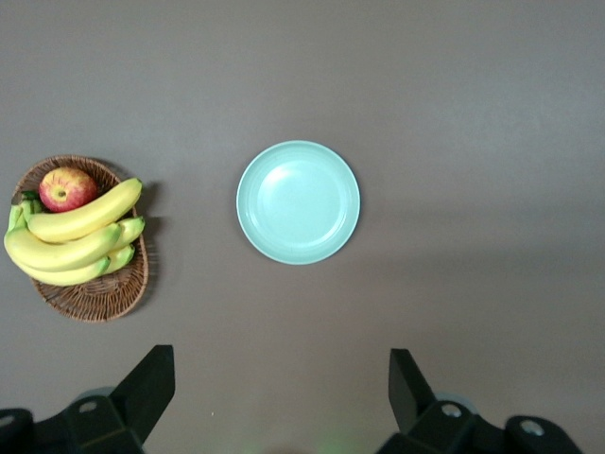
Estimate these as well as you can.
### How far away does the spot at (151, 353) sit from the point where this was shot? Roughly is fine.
14 centimeters

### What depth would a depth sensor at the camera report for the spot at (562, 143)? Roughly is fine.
59 centimeters

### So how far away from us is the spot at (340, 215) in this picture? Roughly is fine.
61 centimeters

